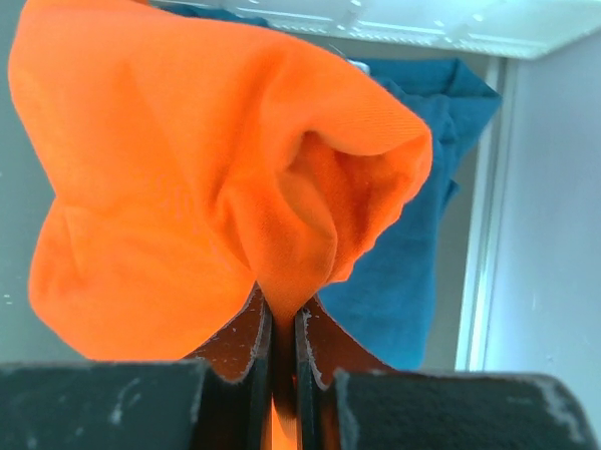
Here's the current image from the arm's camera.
Prompt: Can you tell how far point column 362, row 8 is from the camera?
Response: 0.245m

Prompt: Report the point-to-point distance between point column 126, row 157 and point column 551, row 61.
Response: 0.326m

Prompt: Is it more than 0.5m from the camera to point column 551, row 61? Write 1 for yes and 0 for no.
Response: 0

Prompt: Does point column 207, row 279 appear deeper in the image than point column 351, row 299? Write 1 for yes and 0 for no.
Response: 0

